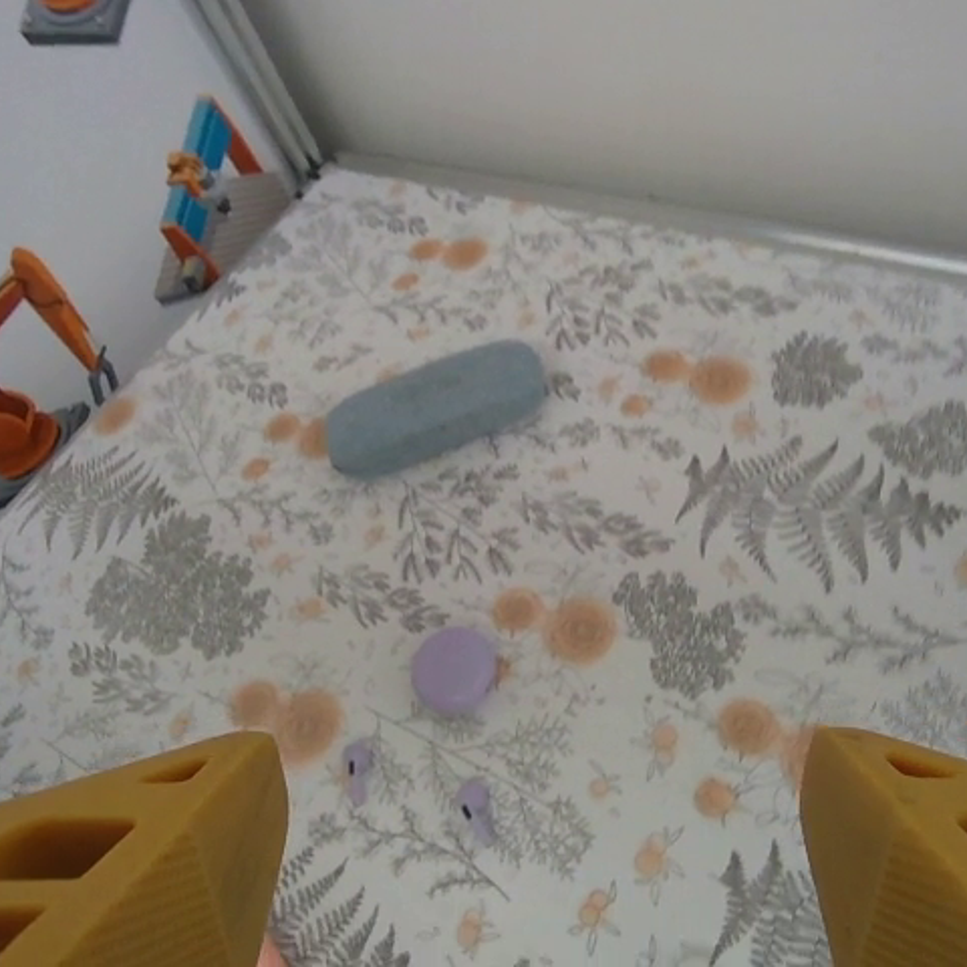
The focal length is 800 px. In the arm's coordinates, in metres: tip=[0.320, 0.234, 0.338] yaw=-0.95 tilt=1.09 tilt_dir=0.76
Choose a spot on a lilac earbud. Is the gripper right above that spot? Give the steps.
Lilac earbud: pixel (472, 796)
Spot straight below the gripper: (739, 961)
Error right in the picture ≈ -0.127 m
Error up in the picture ≈ 0.079 m
Picture right, in the arm's axes = (cos(yaw), sin(yaw)) = (cos(-0.95), sin(-0.95)) = (0.582, -0.813)
Picture up, in the arm's axes = (-sin(yaw), cos(yaw)) = (0.813, 0.582)
Move = error right * picture right + error up * picture up = -0.127 * (0.582, -0.813) + 0.079 * (0.813, 0.582) = (-0.010, 0.149) m
New position = tip + move = (0.320, 0.234) + (-0.010, 0.149) = (0.310, 0.383) m
Length of the move = sqrt((-0.010)^2 + 0.149^2) = 0.149 m
Lined up (within 0.02 m)? 0.149 >= 0.02, so no
